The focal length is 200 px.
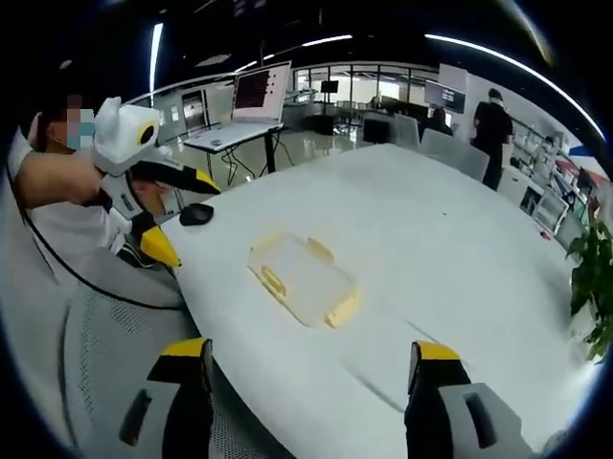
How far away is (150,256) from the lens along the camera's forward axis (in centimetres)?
17.1

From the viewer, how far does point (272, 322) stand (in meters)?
0.254

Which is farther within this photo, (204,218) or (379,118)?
(379,118)

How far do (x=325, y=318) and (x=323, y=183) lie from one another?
1.342 ft

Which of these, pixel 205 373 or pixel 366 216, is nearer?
pixel 205 373

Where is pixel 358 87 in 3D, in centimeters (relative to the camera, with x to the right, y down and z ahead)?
(141.1, -439.5, 422.5)

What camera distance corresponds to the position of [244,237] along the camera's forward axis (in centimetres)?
38.5

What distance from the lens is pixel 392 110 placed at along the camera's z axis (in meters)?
3.352

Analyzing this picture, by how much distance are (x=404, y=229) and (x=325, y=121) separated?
4888mm

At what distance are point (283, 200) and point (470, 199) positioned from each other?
64.6 centimetres

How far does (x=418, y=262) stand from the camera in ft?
1.078

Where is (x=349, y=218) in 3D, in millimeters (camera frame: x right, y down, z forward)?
(89, -57, 428)

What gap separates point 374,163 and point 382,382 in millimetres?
720

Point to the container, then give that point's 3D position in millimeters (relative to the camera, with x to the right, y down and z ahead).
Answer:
(302, 278), at (-9, 53, 309)

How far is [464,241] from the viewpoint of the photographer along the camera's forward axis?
0.370 metres

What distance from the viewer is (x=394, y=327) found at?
0.794ft

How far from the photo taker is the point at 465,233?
391 millimetres

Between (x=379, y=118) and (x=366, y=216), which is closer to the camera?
(x=366, y=216)
